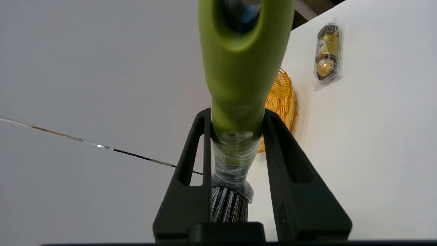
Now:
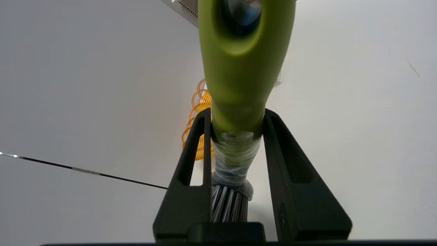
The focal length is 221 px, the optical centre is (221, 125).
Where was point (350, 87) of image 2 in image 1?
[425, 76]
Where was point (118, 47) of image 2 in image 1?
[183, 53]
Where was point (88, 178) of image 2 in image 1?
[164, 169]
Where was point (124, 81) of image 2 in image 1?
[189, 83]
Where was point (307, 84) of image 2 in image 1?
[373, 77]
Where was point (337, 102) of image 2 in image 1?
[411, 91]
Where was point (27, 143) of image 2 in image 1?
[119, 138]
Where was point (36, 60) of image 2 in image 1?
[123, 68]
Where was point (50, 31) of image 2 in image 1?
[132, 43]
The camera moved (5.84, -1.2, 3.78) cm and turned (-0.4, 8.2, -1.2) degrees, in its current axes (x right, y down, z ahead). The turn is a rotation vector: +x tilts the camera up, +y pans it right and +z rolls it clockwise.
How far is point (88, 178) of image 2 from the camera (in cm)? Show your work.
Same point in image 1: (164, 169)
Lens distortion: small
Corrected for the turn = (164, 169) rotated by (0.4, -8.2, 1.2) degrees = (128, 168)
Disparity in x = 128 − 88 = 40 px
Pixels from centre = 128 − 221 = -93 px
Depth = (focal length × move right − pixels from centre × move ahead) ÷ disparity = (221 × 5.84 − (-93) × 3.78) ÷ 40 = (1290.64 − (-351.54)) ÷ 40 = 1642.18 ÷ 40 = 41.1 cm
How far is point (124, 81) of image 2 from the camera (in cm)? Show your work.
Same point in image 1: (189, 83)
Lens distortion: small
Corrected for the turn = (189, 83) rotated by (0.4, -8.2, 1.2) degrees = (157, 79)
Disparity in x = 157 − 124 = 33 px
Pixels from centre = 157 − 221 = -64 px
Depth = (focal length × move right − pixels from centre × move ahead) ÷ disparity = (221 × 5.84 − (-64) × 3.78) ÷ 33 = (1290.64 − (-241.92)) ÷ 33 = 1532.56 ÷ 33 = 46.4 cm
